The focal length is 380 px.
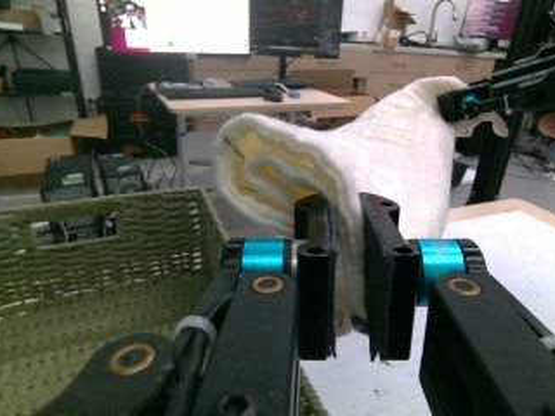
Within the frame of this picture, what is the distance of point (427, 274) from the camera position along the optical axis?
0.077 m

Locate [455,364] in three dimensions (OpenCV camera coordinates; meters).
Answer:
(0.029, 0.026, 0.059)

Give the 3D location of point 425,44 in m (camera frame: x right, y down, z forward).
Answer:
(1.312, -1.452, 3.212)

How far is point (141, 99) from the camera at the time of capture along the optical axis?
257.2 centimetres

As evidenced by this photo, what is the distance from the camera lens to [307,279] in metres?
0.078

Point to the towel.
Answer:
(373,163)

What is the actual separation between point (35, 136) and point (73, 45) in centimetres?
70.6

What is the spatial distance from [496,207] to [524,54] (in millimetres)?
861

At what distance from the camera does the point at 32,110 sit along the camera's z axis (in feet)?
9.077

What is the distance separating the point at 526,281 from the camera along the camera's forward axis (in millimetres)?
484

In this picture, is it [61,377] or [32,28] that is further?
[32,28]

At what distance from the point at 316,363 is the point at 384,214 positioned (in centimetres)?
30.8

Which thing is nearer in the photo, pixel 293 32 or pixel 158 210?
pixel 158 210

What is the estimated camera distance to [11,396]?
1.069 feet

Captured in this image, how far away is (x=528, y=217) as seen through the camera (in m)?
0.665

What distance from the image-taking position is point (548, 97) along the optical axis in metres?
0.238

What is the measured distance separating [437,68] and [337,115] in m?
1.267
